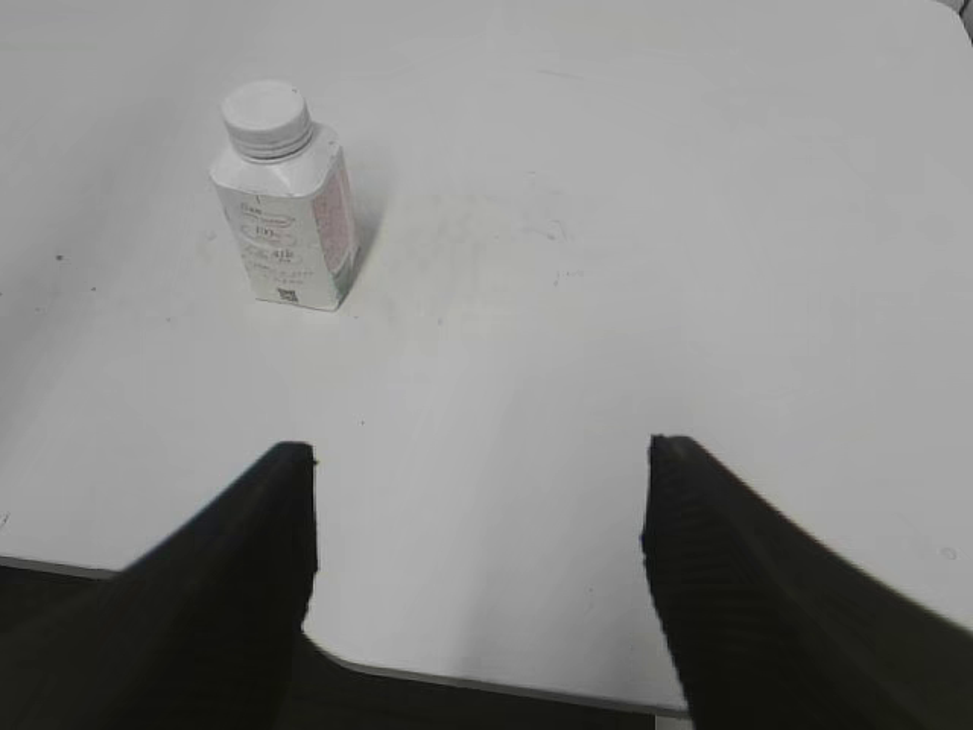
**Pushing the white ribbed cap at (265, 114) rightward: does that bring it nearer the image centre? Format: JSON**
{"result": "yes"}

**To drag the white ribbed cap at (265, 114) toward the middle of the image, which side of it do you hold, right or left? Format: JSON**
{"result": "right"}

